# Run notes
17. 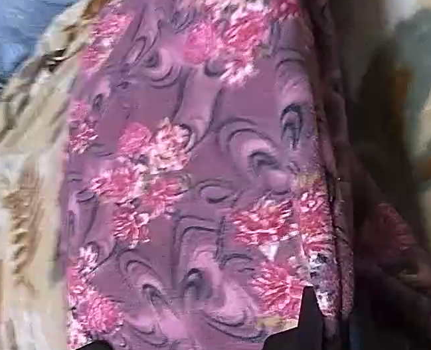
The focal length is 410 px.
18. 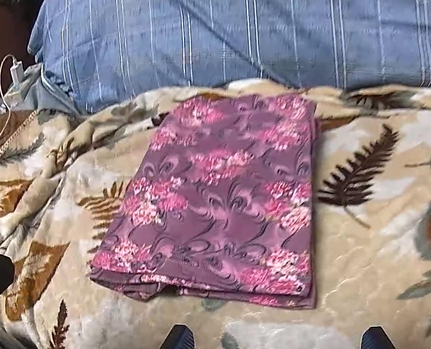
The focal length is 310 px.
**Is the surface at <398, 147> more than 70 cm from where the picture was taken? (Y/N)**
N

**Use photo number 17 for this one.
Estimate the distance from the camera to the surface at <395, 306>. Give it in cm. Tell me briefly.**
Depth: 10.0 cm.

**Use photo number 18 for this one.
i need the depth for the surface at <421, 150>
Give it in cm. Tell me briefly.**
The depth is 34.4 cm.

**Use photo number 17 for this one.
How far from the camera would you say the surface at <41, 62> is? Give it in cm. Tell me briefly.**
That's 58.1 cm.

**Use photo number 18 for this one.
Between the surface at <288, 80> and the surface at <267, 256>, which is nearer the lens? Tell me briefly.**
Closer: the surface at <267, 256>

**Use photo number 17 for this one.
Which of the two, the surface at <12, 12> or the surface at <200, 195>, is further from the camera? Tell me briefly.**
Farther: the surface at <12, 12>

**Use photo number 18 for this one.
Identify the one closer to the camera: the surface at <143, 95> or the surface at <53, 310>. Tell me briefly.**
That's the surface at <53, 310>.

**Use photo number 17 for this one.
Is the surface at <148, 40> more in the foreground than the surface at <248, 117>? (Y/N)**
N

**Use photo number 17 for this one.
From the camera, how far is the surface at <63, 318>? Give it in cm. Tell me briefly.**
The depth is 31.4 cm.

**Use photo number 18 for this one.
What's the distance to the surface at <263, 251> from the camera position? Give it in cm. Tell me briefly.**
Depth: 25.7 cm.

